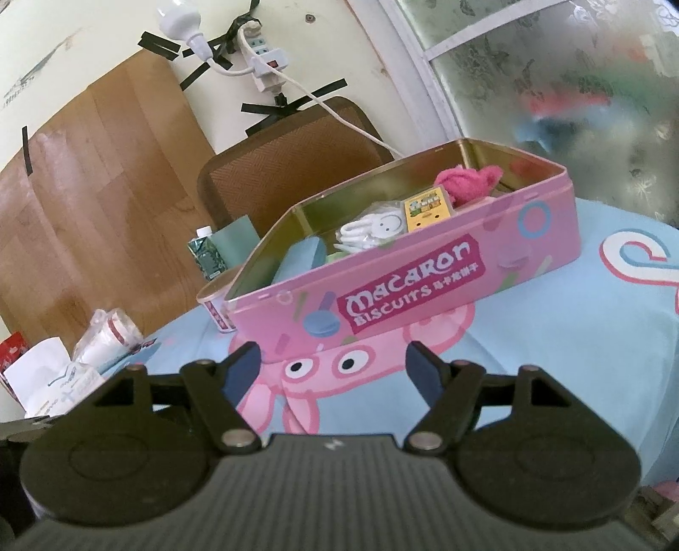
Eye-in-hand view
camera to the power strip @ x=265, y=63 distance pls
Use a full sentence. From where the picture was taken, the power strip @ x=265, y=63 is about 39.8 cm away.
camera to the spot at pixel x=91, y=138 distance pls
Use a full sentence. From where the picture was taken, the spot at pixel x=91, y=138 is about 40.7 cm away.
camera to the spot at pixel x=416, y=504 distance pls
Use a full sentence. From where the picture was taken, the spot at pixel x=416, y=504 is about 3.9 cm away.
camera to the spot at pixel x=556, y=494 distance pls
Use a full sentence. From where the picture was taken, the spot at pixel x=556, y=494 is about 3.3 cm away.
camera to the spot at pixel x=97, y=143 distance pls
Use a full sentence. From where the picture was taken, the spot at pixel x=97, y=143 is about 41.4 cm away.
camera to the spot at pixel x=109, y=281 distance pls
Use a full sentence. From where the picture was taken, the spot at pixel x=109, y=281 is about 51.1 cm away.
